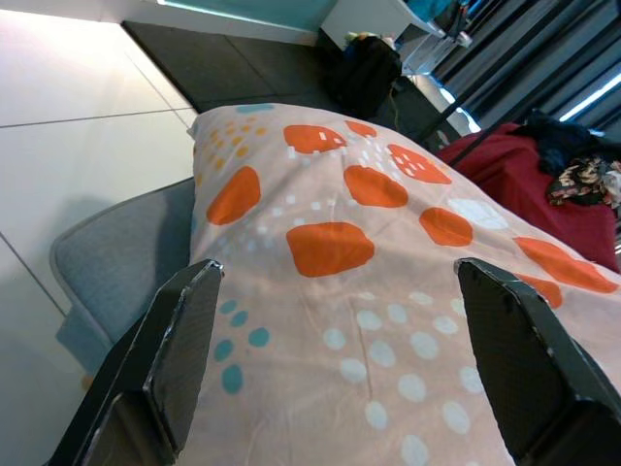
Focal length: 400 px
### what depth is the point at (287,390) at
19.0 centimetres

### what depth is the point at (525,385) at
7.9 centimetres

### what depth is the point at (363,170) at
39.0 centimetres

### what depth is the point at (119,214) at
42.7 centimetres

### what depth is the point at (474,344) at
10.4 centimetres

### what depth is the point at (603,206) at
136.9 centimetres

